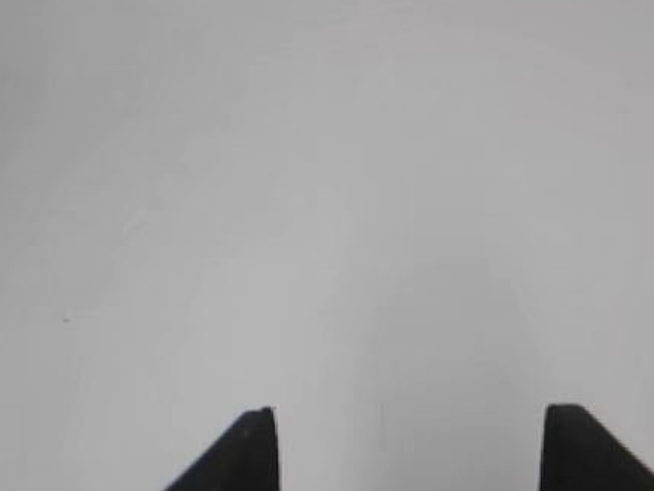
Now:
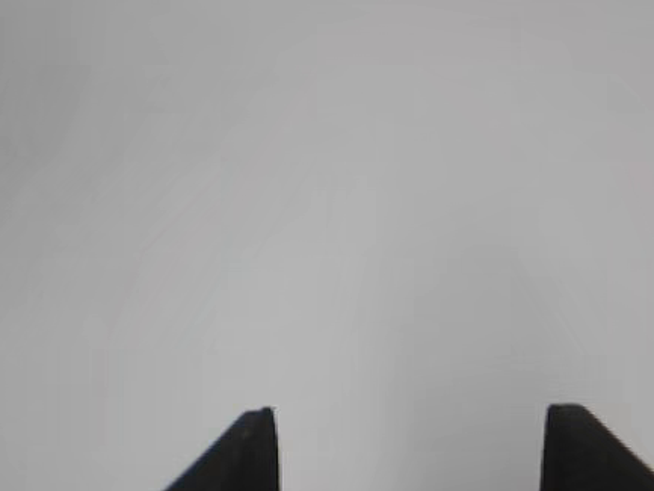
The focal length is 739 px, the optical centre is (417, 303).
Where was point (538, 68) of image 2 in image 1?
[499, 76]
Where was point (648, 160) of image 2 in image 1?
[609, 165]
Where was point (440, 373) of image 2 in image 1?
[411, 379]
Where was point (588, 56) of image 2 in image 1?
[547, 64]
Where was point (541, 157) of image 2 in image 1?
[505, 164]
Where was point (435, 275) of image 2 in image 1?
[404, 282]
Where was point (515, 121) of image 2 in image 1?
[479, 128]
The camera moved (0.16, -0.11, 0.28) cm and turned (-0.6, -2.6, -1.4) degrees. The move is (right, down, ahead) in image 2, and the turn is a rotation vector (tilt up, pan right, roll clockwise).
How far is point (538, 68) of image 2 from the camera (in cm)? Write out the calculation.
Match in image 1: (499, 76)
Lens distortion: small
Without the rotation = (499, 76) rotated by (0.6, 2.6, 1.4) degrees = (539, 69)
Shift in x = 539 - 538 = 1 px, too small to triangulate
Estimated depth ~ 52.2 cm
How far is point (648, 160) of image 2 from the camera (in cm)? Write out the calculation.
Match in image 1: (609, 165)
Lens distortion: small
Without the rotation = (609, 165) rotated by (0.6, 2.6, 1.4) degrees = (649, 160)
Shift in x = 649 - 648 = 1 px, too small to triangulate
Estimated depth ~ 47.0 cm
